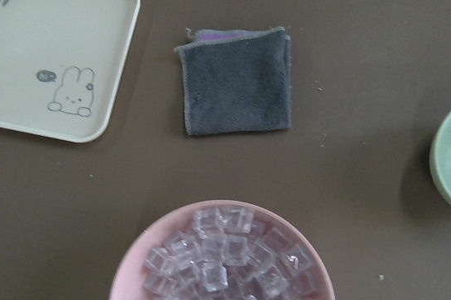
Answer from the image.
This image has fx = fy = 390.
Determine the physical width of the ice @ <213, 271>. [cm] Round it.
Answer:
Close to 2 cm.
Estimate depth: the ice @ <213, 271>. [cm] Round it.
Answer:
Around 37 cm.
